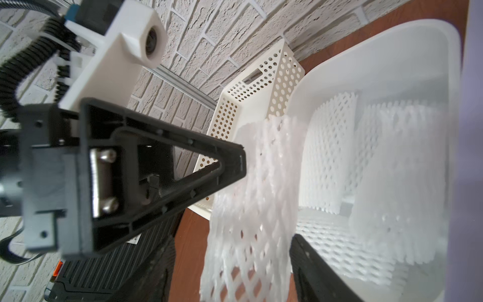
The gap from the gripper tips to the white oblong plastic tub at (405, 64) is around 24 cm.
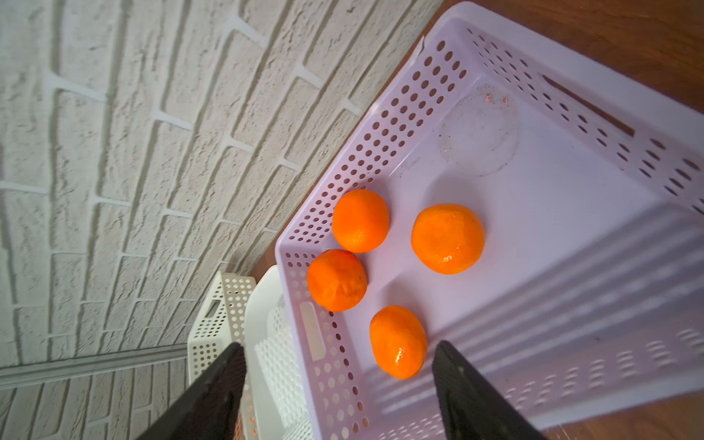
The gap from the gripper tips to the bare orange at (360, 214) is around 20 cm.
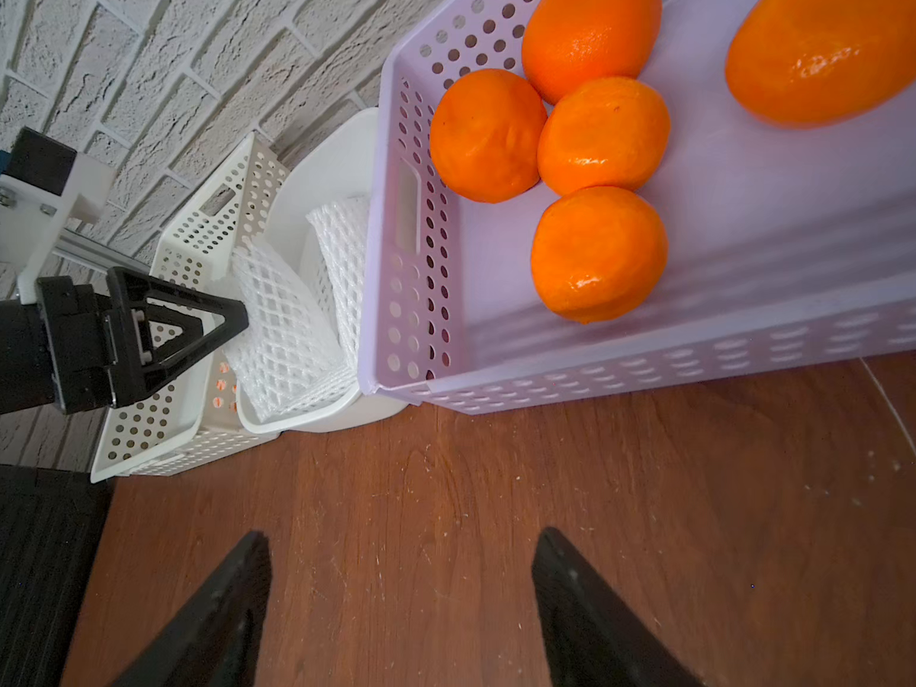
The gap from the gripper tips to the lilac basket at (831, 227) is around 21 cm.
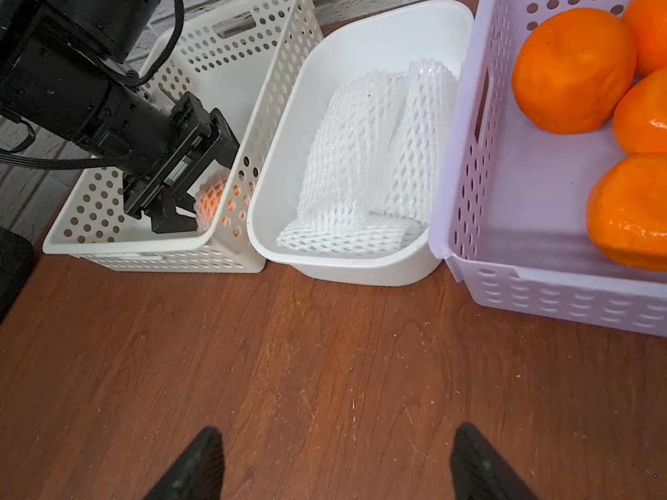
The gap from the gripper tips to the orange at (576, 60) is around 25 cm.
